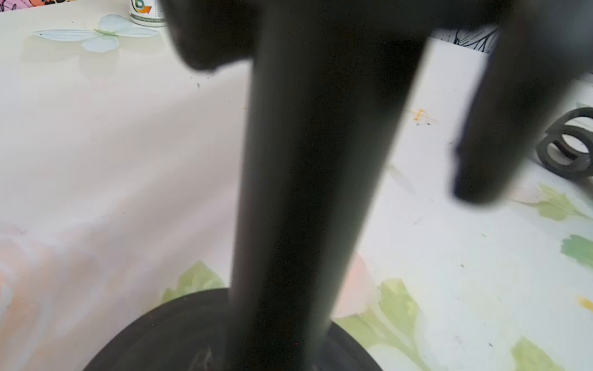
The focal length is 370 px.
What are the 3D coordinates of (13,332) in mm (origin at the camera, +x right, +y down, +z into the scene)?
(-105, 51, 129)

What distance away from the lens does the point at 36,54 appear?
30.0 centimetres

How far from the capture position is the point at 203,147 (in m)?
0.239

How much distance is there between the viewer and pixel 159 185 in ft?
0.666

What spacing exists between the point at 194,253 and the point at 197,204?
0.033 meters

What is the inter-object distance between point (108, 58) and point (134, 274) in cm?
23.8

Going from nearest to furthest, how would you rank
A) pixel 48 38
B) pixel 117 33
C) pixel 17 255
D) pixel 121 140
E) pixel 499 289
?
pixel 17 255 → pixel 499 289 → pixel 121 140 → pixel 48 38 → pixel 117 33

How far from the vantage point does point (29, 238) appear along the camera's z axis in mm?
160

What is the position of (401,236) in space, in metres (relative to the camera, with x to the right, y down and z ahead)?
(0.055, 0.025, 0.208)

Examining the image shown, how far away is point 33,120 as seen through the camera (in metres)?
0.229

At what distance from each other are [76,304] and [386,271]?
13.8 centimetres

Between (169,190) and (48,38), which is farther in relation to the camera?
(48,38)

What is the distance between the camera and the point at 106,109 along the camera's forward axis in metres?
0.254

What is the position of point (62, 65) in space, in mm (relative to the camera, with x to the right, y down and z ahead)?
(-203, -97, 295)

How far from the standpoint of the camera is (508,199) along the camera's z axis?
9.98 inches

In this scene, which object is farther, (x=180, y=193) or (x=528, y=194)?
(x=528, y=194)

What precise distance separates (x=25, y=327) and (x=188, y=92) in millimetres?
204

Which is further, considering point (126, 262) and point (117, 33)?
point (117, 33)

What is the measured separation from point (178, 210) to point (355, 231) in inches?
6.24

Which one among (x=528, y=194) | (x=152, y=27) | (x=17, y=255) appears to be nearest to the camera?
(x=17, y=255)

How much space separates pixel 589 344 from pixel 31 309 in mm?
234

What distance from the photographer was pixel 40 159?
0.201 m

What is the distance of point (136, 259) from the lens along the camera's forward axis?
6.40 inches
